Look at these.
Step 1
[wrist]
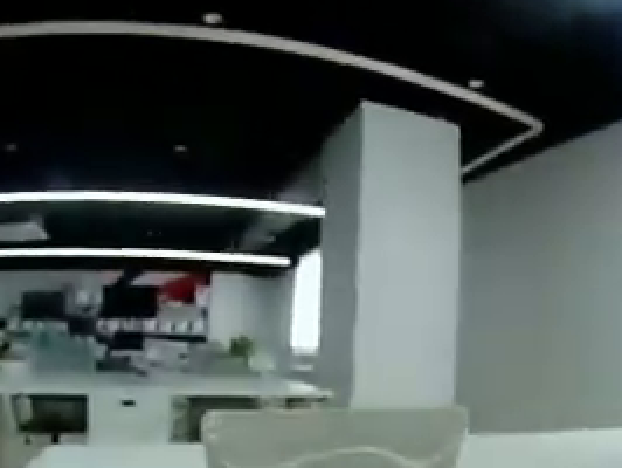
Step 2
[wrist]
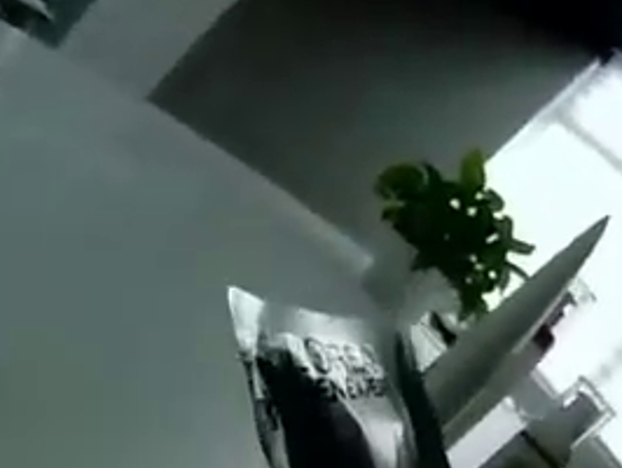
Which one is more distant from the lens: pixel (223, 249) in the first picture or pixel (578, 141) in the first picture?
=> pixel (223, 249) in the first picture
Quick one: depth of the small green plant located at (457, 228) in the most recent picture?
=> ~3.2ft
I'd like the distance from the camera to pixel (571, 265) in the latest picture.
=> ~0.7ft
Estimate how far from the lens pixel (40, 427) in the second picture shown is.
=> ~0.4ft
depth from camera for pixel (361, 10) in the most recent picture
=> ~9.4ft
